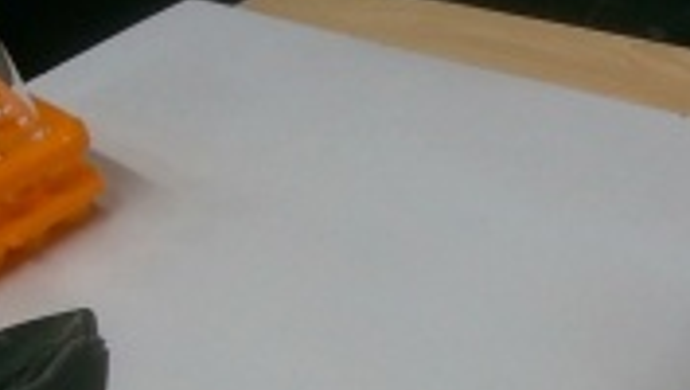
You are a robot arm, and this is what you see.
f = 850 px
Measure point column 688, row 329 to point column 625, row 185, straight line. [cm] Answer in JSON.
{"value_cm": 9.1}
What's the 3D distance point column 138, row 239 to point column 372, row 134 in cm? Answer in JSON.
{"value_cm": 12.6}
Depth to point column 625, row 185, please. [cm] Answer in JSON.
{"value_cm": 35.6}
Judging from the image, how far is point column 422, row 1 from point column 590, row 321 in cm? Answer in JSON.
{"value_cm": 37.1}
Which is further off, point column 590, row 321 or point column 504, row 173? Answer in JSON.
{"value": "point column 504, row 173"}
